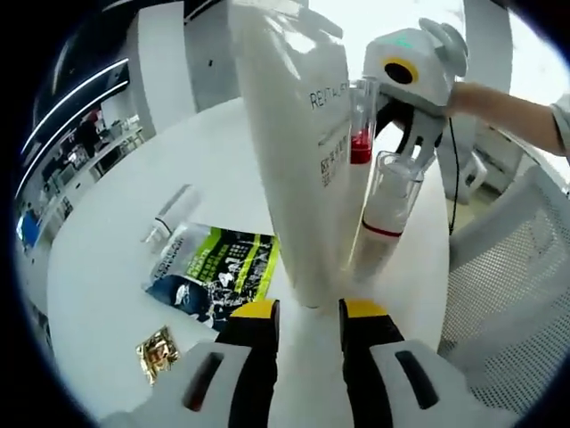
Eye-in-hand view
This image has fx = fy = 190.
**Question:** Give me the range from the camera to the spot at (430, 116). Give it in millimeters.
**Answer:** approximately 117 mm

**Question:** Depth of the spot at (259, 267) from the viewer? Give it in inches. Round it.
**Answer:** approximately 7 in

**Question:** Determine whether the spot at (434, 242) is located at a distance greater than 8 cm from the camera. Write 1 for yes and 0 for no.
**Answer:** 1

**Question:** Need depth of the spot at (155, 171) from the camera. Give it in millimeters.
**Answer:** approximately 370 mm

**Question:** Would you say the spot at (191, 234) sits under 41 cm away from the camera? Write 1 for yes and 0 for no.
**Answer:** 1

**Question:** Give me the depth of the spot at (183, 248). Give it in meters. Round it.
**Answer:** approximately 0.20 m

